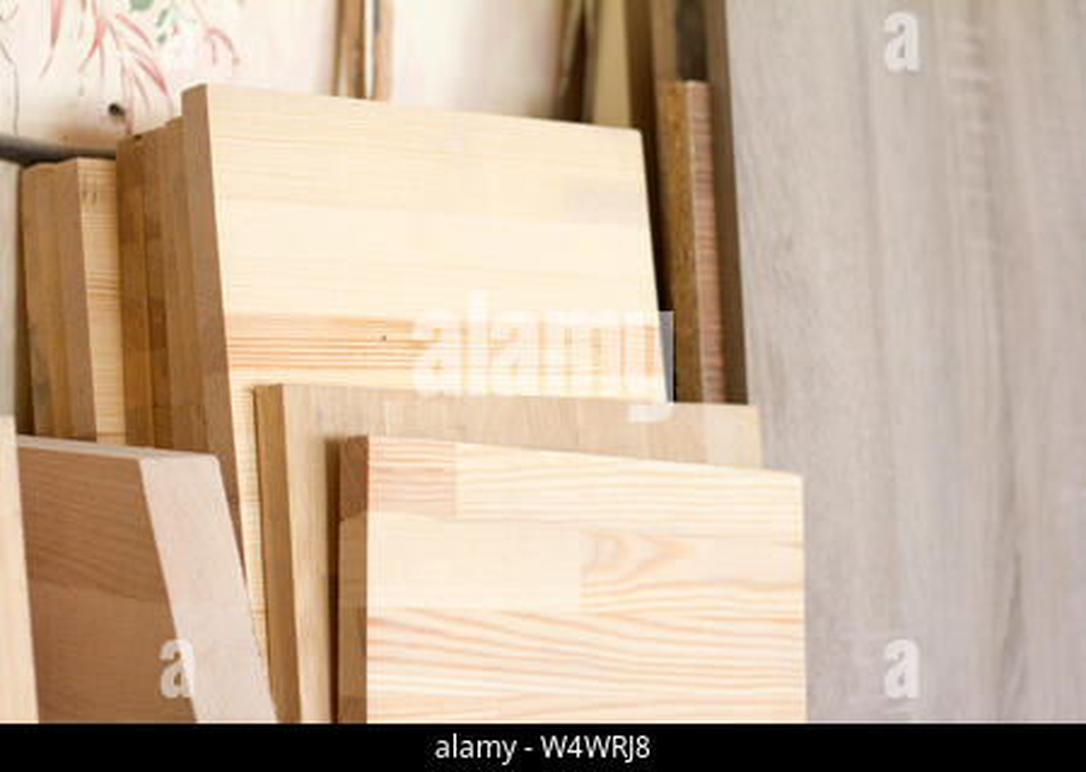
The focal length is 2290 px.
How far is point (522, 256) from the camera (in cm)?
155.8
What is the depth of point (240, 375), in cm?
142.4
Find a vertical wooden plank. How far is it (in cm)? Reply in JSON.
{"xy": [691, 240], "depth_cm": 164.7}
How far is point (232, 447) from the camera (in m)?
1.407
